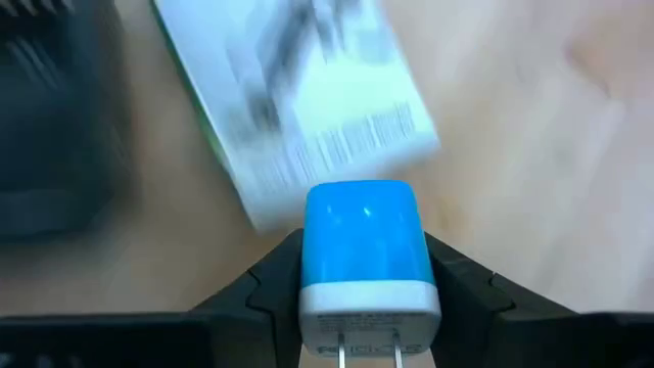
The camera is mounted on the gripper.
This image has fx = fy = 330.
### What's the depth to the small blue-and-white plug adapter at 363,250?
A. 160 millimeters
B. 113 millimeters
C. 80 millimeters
C. 80 millimeters

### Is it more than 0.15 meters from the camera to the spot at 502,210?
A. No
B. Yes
B. Yes

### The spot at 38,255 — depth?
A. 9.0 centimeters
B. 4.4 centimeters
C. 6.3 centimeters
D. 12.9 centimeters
D. 12.9 centimeters

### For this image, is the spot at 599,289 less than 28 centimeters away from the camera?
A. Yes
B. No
A. Yes

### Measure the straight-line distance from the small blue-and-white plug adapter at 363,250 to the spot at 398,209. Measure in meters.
0.016 meters.

